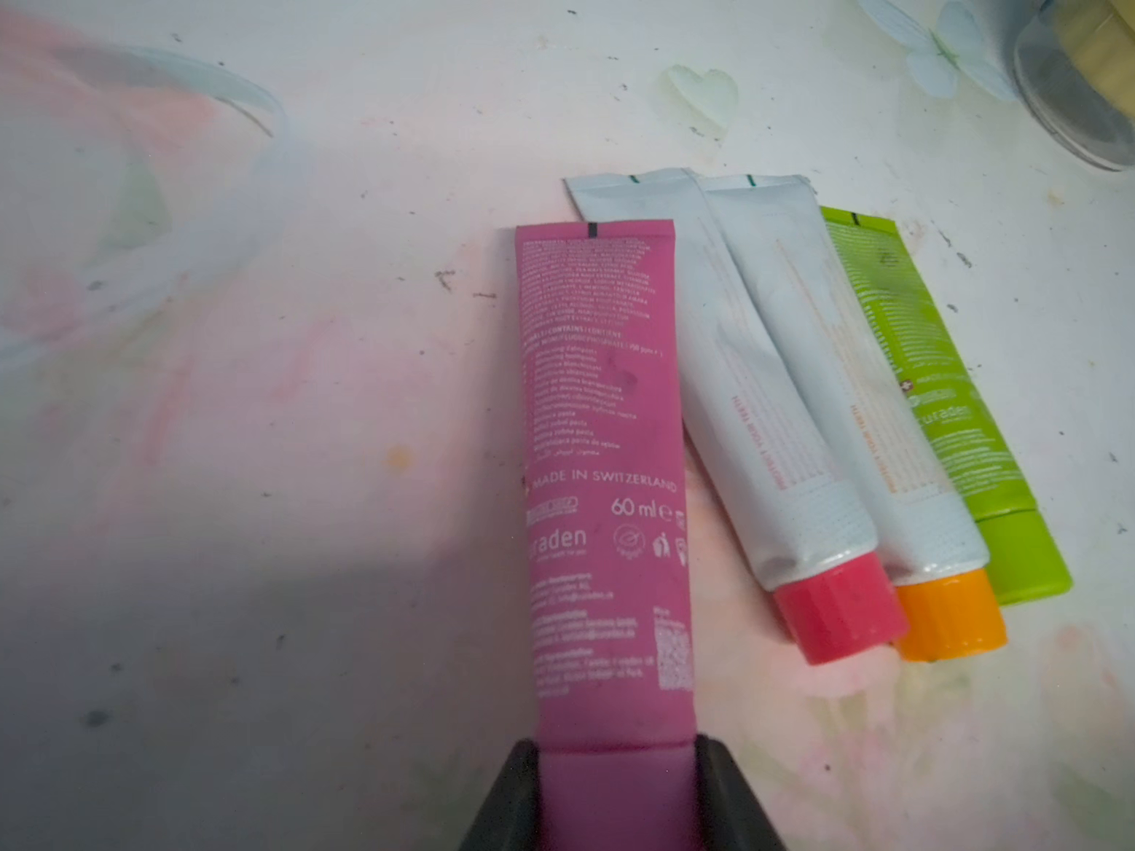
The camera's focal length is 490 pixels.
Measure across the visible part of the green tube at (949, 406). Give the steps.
Actual size ≈ 14.0 cm
Opposite edges: (861, 216), (1038, 597)
Size in pixels = √((1038 - 861)² + (597 - 216)²) = 420 px
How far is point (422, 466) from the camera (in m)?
0.125
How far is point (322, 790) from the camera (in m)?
0.099
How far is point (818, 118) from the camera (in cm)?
22.7
